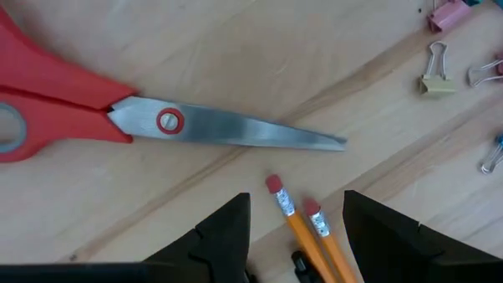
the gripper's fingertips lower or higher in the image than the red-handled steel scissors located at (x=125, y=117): lower
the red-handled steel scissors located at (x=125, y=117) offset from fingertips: left: 7 centimetres, up: 3 centimetres, forward: 2 centimetres
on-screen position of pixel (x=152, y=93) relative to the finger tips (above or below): above
